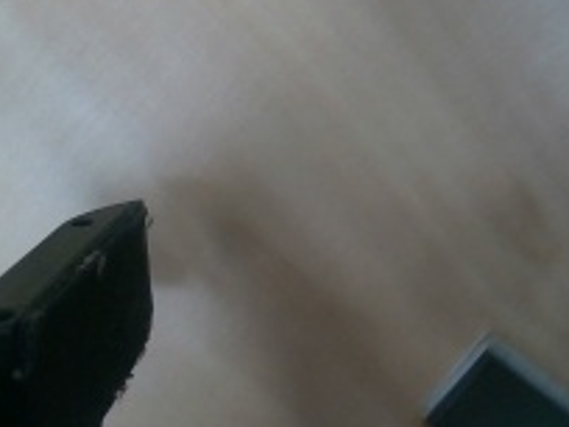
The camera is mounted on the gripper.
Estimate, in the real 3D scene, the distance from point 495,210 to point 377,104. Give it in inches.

The distance from point 495,210 to point 377,104 is 1.2 inches.

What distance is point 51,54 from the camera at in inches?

Along the camera's viewing axis, point 51,54 is 4.3 inches out.

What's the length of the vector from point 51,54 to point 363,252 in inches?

The segment joining point 51,54 and point 363,252 has a length of 2.7 inches.

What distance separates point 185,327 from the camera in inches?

Point 185,327 lies at roughly 4.8 inches from the camera.

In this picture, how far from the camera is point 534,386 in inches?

The distance from the camera to point 534,386 is 4.9 inches.

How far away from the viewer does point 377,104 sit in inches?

The camera sees point 377,104 at a depth of 4.4 inches.

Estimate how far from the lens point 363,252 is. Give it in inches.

Along the camera's viewing axis, point 363,252 is 4.7 inches out.

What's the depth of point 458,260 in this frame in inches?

By my estimate, point 458,260 is 4.7 inches from the camera.

